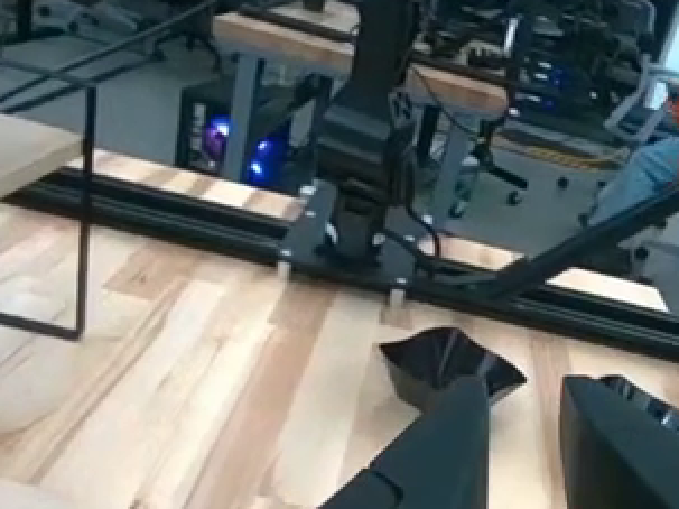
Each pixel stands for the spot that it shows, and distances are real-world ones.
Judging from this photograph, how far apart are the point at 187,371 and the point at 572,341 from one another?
0.356m

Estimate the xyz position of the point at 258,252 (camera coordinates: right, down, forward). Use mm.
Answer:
(-72, -1, 698)

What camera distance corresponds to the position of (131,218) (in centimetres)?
71.4

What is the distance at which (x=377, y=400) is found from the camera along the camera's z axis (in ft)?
1.739

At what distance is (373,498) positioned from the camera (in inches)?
2.63

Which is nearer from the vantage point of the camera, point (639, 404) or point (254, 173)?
point (639, 404)

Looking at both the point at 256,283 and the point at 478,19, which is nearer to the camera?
the point at 256,283

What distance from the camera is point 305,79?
280.9cm

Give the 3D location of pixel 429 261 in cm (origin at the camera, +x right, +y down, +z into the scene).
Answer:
(8.8, 0.7, 70.0)

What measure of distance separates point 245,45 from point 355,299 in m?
1.360

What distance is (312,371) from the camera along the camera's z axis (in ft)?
1.816

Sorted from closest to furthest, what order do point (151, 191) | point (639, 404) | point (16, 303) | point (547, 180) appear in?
point (639, 404) < point (16, 303) < point (151, 191) < point (547, 180)

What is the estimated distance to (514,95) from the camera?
1881 millimetres

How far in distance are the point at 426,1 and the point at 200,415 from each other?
36.3cm

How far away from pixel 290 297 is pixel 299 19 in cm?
162.5

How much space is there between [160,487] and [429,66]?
169.2 cm

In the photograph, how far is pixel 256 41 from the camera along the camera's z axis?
6.163 ft

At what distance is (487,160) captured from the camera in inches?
140.03

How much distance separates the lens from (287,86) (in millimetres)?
2464

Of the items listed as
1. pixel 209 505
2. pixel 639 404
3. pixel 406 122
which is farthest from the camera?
pixel 406 122

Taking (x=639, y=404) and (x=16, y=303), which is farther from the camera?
(x=16, y=303)

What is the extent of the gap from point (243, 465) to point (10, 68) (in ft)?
12.199

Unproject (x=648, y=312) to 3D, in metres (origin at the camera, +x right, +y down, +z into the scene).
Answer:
(0.321, 0.060, 0.714)
